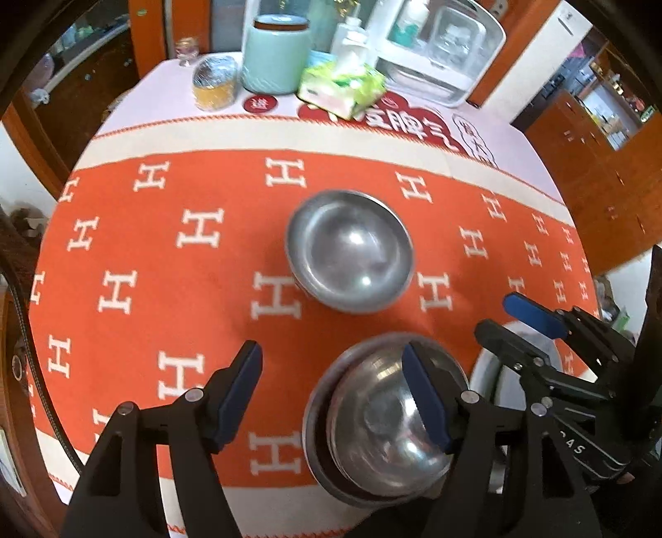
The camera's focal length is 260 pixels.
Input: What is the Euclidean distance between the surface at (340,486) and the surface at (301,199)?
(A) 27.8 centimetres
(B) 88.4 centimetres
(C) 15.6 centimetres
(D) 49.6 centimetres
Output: A
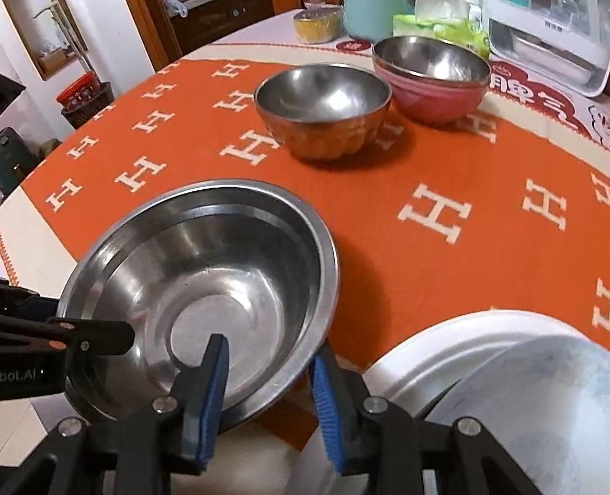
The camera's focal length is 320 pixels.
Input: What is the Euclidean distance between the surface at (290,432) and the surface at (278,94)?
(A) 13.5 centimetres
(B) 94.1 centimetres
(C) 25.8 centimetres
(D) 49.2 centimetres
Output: C
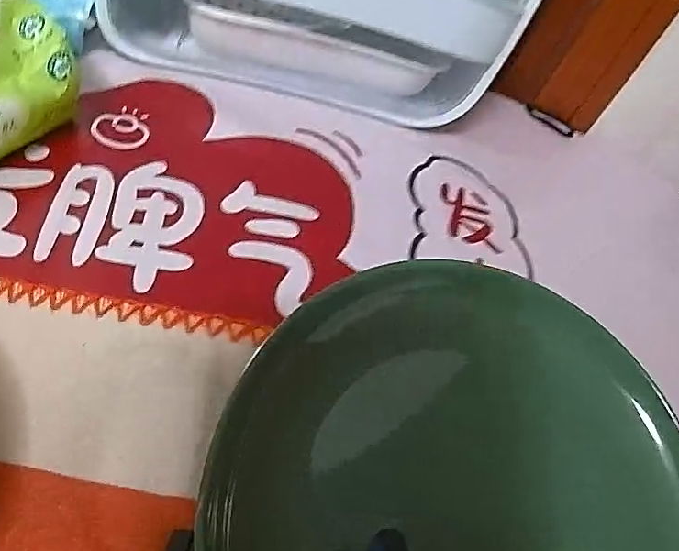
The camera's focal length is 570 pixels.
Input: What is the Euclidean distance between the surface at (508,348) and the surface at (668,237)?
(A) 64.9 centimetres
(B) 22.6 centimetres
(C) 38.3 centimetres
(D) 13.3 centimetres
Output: C
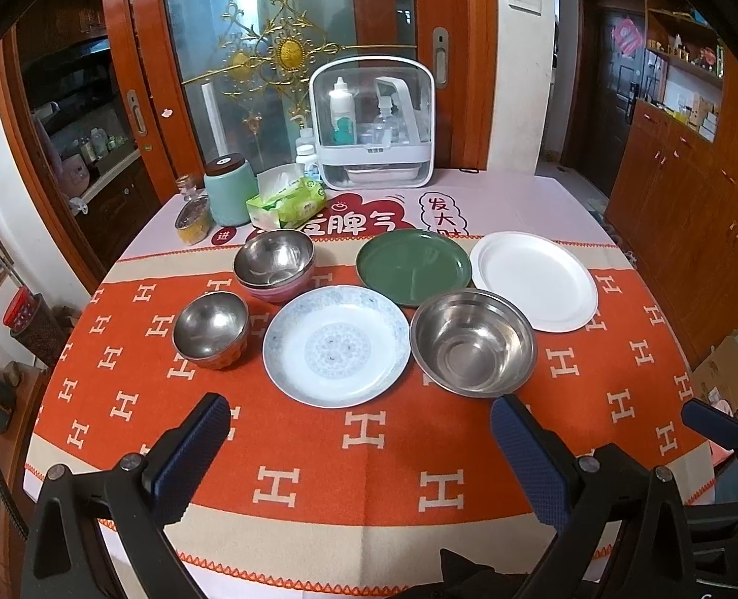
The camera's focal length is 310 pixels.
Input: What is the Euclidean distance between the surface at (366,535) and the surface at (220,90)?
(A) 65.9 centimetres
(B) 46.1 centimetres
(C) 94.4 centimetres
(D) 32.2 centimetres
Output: C
